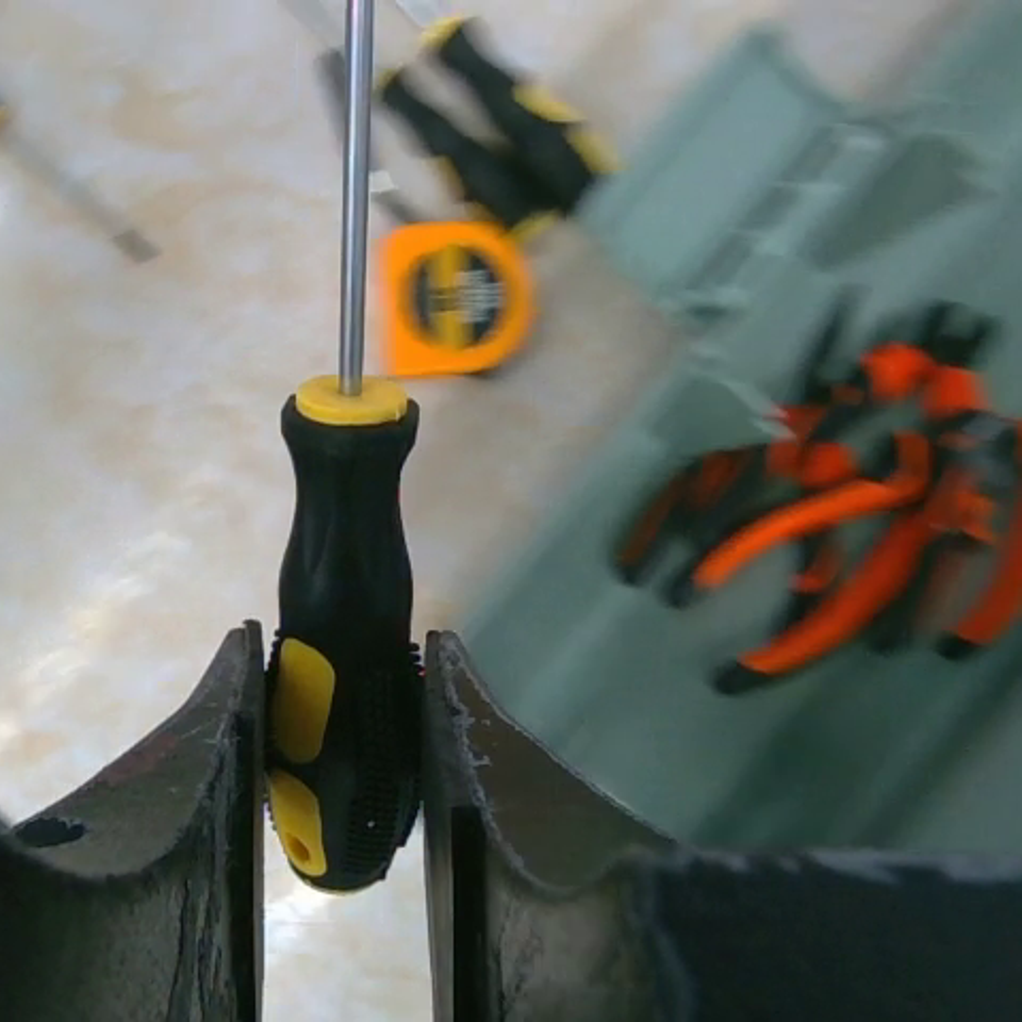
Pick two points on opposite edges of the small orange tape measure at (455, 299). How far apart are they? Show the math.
Real size ≈ 5.9 cm
Edges: (455, 220), (455, 375)
Apparent size = 375 - 220 = 155 px
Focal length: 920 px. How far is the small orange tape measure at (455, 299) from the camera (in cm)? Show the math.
Depth = focal length * real size / apparent size = 920 * 5.9 / 155 = 35.0 cm
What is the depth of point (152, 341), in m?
0.37
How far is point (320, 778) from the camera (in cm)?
12.7
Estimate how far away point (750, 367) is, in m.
0.38
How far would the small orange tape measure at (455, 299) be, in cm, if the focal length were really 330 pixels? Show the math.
Depth = focal length * real size / apparent size = 330 * 5.9 / 155 = 12.6 cm
